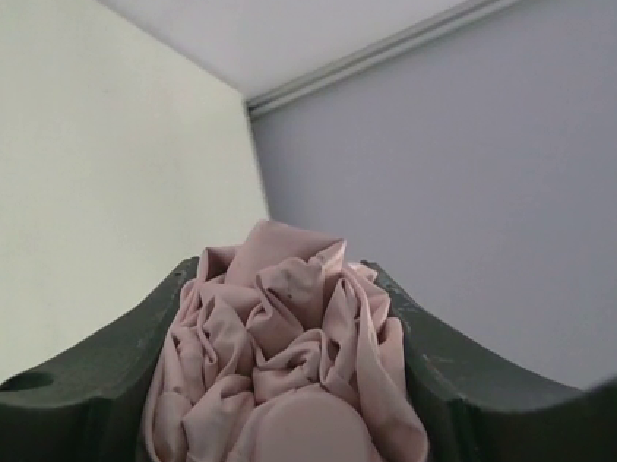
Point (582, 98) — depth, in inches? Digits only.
32.3
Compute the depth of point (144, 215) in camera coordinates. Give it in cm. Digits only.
61.5
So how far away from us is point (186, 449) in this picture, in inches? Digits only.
3.3
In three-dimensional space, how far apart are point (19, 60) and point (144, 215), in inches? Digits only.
7.7
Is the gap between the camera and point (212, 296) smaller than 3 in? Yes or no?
no
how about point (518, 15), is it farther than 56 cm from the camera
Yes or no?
yes
